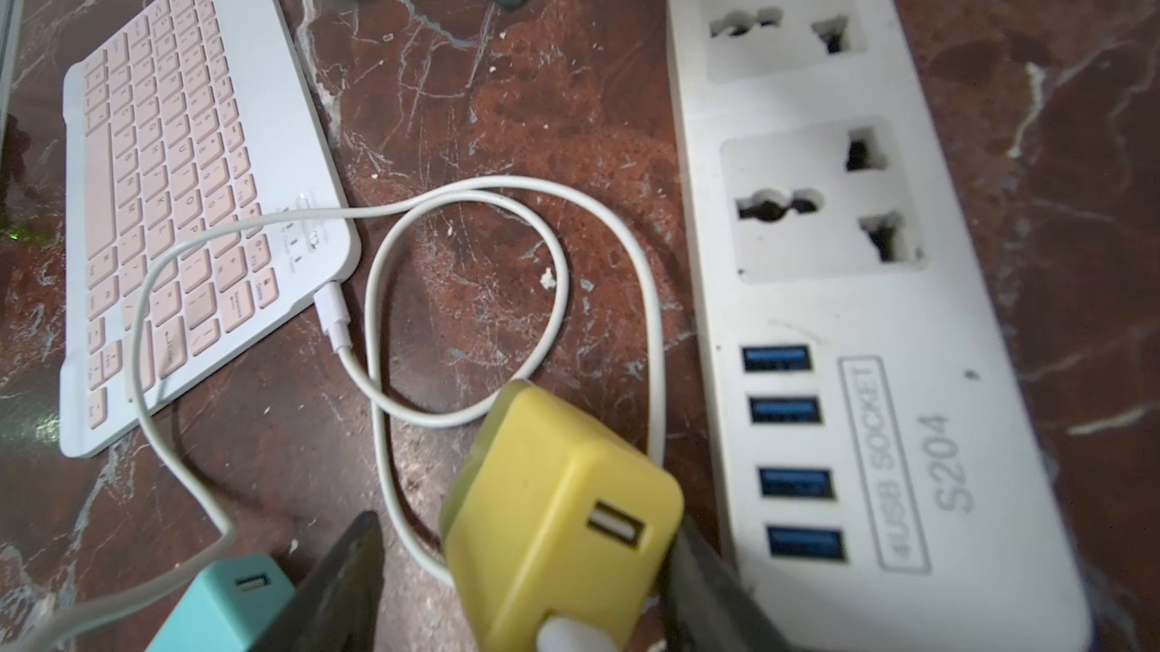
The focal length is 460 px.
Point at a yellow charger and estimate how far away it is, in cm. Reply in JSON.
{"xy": [560, 516], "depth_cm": 7.5}
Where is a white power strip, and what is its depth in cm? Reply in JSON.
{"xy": [896, 542], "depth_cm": 7.8}
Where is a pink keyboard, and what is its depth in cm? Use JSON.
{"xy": [173, 178], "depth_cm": 22.2}
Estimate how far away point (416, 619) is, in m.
0.128
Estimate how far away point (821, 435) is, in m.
0.086
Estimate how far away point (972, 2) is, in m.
0.131
